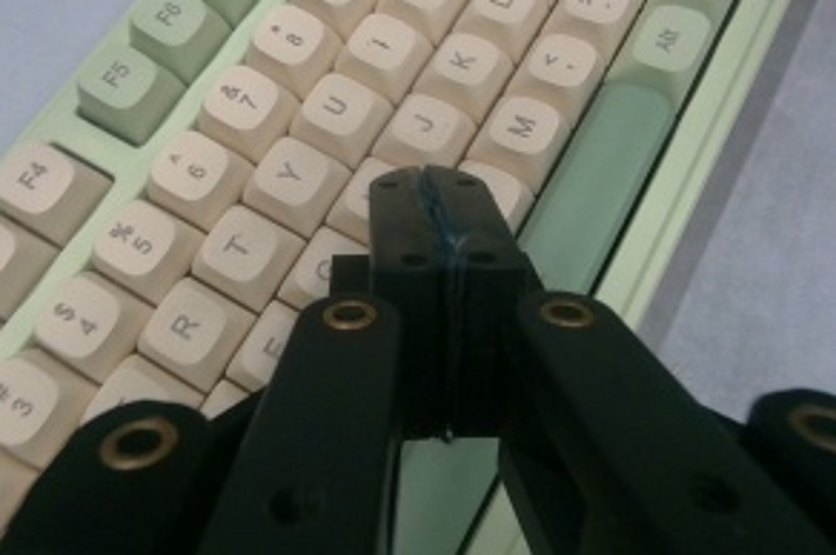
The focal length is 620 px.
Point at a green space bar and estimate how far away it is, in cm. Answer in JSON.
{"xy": [585, 204], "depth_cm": 12.6}
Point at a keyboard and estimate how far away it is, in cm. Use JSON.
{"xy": [531, 52], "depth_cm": 14.0}
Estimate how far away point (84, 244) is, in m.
0.13
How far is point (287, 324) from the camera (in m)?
0.12
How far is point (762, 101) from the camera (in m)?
0.16
